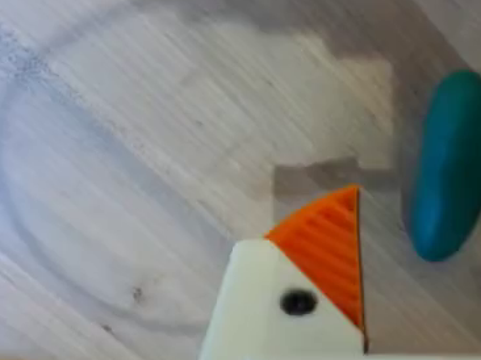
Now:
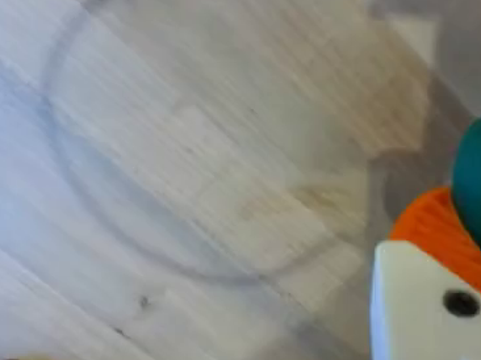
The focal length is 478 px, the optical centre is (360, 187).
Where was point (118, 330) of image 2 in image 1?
[106, 327]
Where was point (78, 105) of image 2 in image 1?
[81, 73]
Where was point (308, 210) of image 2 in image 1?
[321, 191]
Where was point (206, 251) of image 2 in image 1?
[211, 236]
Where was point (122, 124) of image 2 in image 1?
[129, 94]
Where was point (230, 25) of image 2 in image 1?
out of view
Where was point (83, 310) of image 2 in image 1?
[67, 305]
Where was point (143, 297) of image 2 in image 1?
[137, 289]
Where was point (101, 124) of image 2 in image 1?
[106, 94]
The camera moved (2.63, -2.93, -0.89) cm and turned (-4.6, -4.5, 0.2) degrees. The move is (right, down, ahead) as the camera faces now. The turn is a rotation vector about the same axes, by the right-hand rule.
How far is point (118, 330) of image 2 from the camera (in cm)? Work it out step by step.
Match in image 1: (106, 327)
Lens distortion: small
Without the rotation = (106, 327) rotated by (4.6, 4.5, -0.2) degrees = (157, 283)
Parallax in y = 283 - 330 = -47 px
Pixels from centre = 283 - 187 = 96 px
Depth = (focal length * move down - pixels from centre * move ahead) / parallax = (478 * (-2.93) - 96 * (-0.89)) / (-47) = (-1400.54 - (-85.44)) / (-47) = -1315.1 / (-47) = 28.0 cm
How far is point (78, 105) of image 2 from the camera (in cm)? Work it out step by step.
Match in image 1: (81, 73)
Lens distortion: small
Without the rotation = (81, 73) rotated by (4.6, 4.5, -0.2) degrees = (123, 38)
Parallax in y = 38 - 105 = -67 px
Pixels from centre = 38 - 187 = -149 px
Depth = (focal length * move down - pixels from centre * move ahead) / parallax = (478 * (-2.93) - (-149) * (-0.89)) / (-67) = (-1400.54 - 132.61) / (-67) = -1533.15 / (-67) = 22.9 cm
